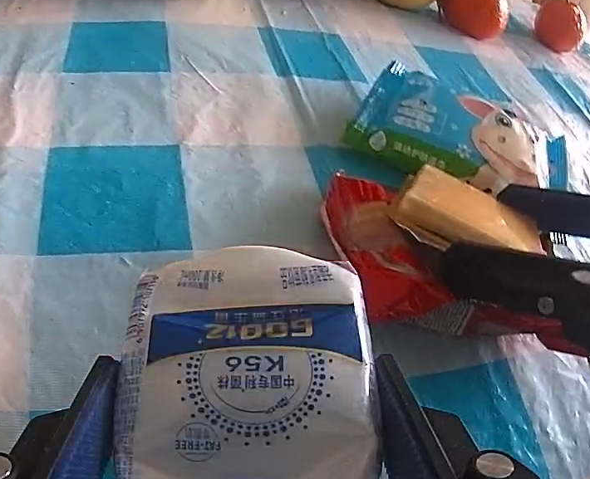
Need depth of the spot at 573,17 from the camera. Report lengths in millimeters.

Close to 391mm.

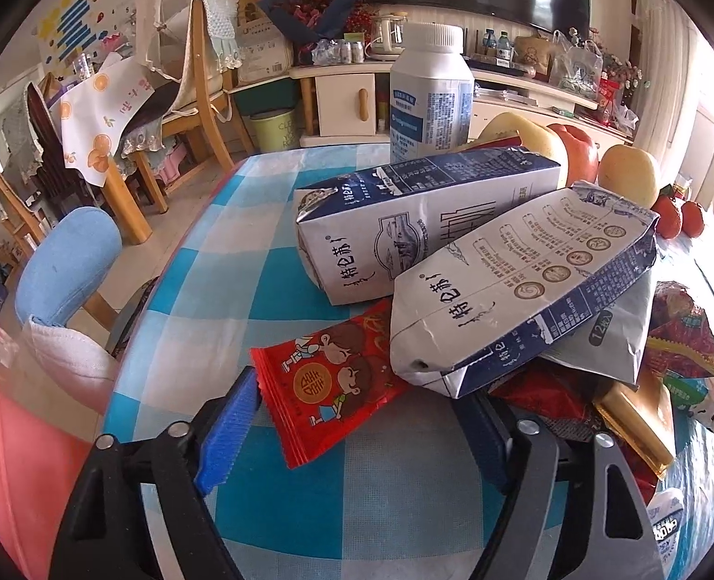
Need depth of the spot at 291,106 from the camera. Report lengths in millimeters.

Close to 1074mm.

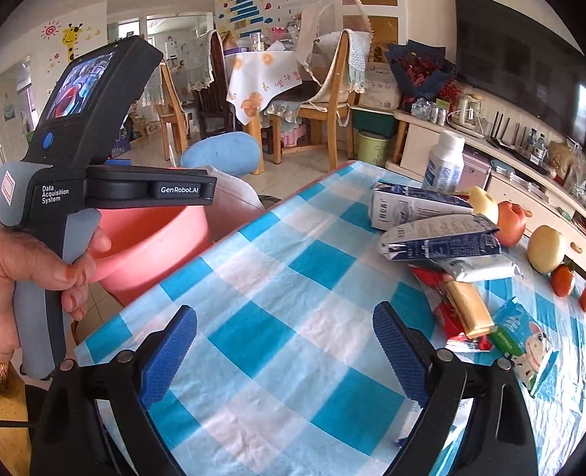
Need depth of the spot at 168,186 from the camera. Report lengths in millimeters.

Close to 117mm.

